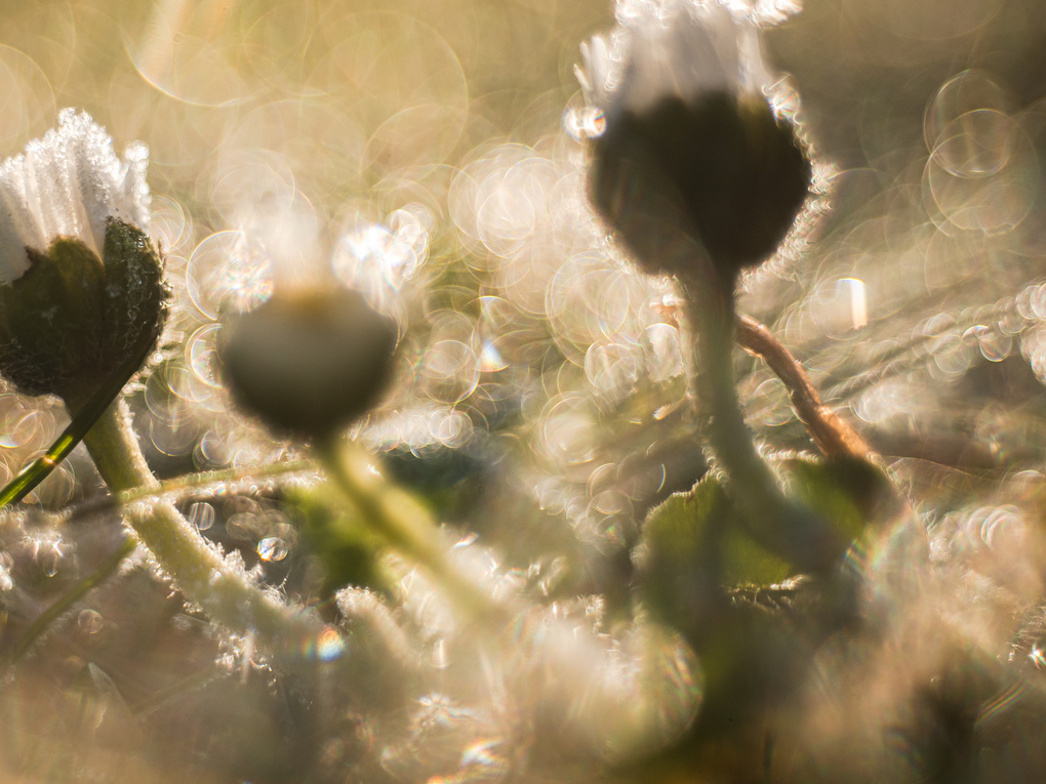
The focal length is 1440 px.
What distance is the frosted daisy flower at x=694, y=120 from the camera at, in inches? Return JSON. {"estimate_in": 2.2}
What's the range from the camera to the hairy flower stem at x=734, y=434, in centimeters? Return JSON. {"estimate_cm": 5.7}
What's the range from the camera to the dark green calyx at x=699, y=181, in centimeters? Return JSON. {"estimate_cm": 5.8}
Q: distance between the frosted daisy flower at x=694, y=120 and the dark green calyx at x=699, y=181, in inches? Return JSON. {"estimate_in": 0.1}
